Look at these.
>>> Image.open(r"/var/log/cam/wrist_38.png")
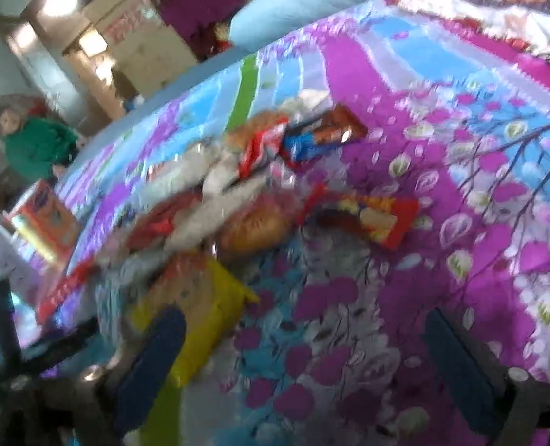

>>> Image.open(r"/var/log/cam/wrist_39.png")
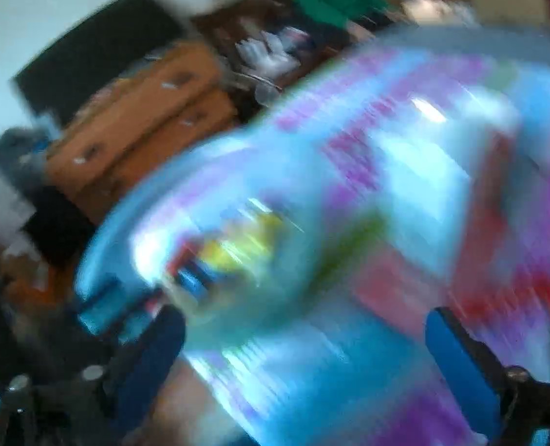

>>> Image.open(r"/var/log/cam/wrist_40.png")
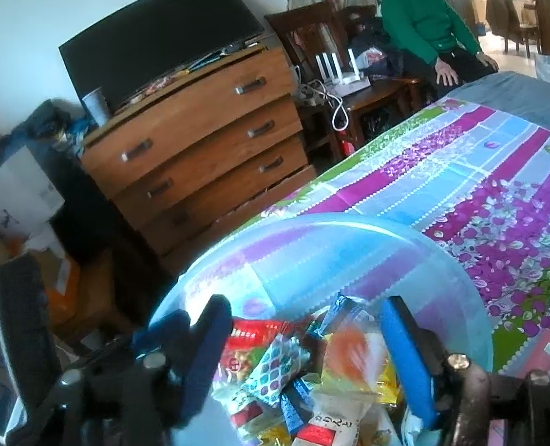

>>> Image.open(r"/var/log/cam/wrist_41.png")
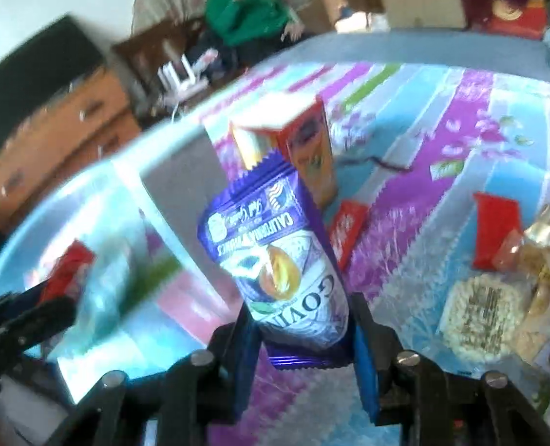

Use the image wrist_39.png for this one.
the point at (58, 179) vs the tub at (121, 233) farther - the point at (58, 179)
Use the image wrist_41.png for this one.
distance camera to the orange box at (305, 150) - 29.6 centimetres
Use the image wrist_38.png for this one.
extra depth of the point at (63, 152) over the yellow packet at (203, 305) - 136.9 centimetres
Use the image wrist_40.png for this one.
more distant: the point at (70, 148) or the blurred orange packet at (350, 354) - the point at (70, 148)
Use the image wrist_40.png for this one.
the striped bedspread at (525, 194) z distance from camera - 40.6 centimetres
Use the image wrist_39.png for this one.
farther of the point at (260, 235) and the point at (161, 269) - the point at (161, 269)
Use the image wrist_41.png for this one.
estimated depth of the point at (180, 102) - 143.2 centimetres
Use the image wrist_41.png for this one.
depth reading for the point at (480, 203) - 28.6 centimetres
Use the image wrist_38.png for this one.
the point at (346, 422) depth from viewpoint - 11.6 centimetres
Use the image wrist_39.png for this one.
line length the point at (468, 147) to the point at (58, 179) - 116.8 centimetres
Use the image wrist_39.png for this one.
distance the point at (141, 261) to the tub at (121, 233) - 12.1 centimetres
